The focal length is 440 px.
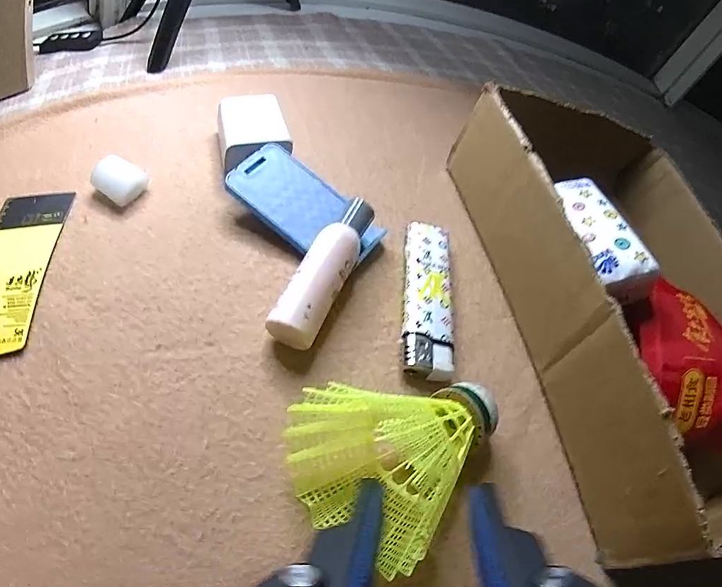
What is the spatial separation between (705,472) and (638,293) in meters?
0.126

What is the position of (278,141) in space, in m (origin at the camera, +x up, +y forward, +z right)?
(0.084, 0.228, -0.046)

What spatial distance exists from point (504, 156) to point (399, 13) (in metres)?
0.386

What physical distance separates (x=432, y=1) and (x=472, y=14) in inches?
2.53

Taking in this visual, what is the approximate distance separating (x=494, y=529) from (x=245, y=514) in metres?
0.098

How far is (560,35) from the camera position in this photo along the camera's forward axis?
0.586m

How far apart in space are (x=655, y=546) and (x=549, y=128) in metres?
0.266

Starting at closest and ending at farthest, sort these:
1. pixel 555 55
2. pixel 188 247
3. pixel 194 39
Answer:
pixel 188 247 < pixel 194 39 < pixel 555 55

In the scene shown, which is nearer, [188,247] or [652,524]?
[652,524]

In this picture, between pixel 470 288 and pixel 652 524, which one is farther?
pixel 470 288

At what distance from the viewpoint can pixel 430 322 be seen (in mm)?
198

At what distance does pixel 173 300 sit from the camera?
7.33 inches

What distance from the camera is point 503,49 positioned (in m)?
0.506

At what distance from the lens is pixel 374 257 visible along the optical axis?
0.745 feet

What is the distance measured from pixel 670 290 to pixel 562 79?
0.437 metres

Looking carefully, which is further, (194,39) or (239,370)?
(194,39)

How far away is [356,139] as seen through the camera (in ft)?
0.928

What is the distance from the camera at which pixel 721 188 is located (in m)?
0.541

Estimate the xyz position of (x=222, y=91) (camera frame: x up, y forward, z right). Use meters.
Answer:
(0.149, 0.285, -0.103)

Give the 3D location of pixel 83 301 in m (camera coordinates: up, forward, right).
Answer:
(0.003, 0.175, -0.130)

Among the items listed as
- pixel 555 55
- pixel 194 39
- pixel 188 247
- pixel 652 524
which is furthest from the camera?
pixel 555 55

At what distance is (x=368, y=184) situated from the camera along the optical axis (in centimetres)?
25.8

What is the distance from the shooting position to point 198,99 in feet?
0.898
